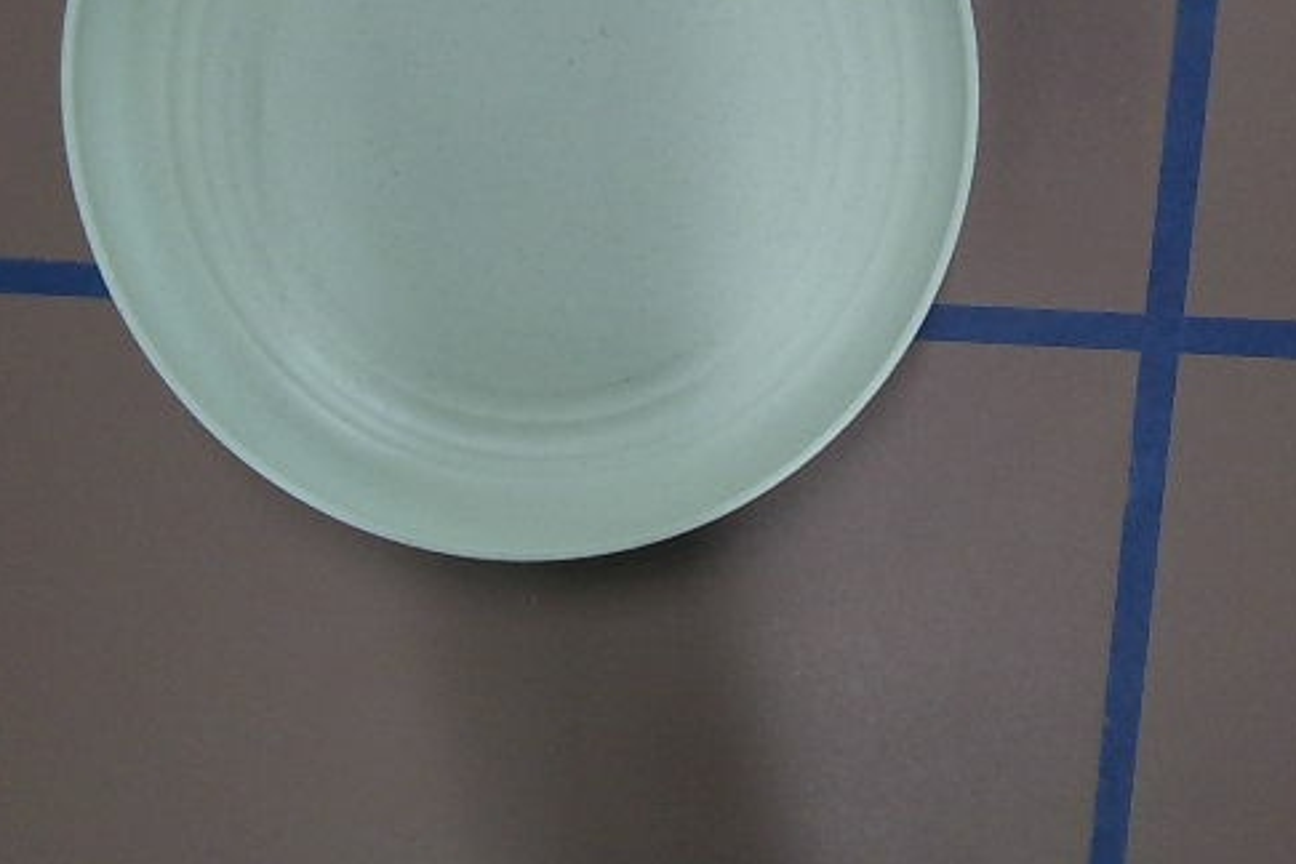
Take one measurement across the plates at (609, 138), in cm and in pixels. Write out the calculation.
True size ≈ 23.0 cm
Edge pixels: (65, 138), (974, 138)
Size in pixels = 974 - 65 = 909 px
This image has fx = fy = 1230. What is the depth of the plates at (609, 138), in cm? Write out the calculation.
Distance = focal length × true size / size in pixels = 1230 × 23.0 / 909 = 31.1 cm
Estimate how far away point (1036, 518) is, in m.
0.34
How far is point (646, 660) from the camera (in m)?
0.35
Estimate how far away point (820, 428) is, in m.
0.31
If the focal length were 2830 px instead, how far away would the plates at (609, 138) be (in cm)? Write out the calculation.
Distance = focal length × true size / size in pixels = 2830 × 23.0 / 909 = 71.6 cm
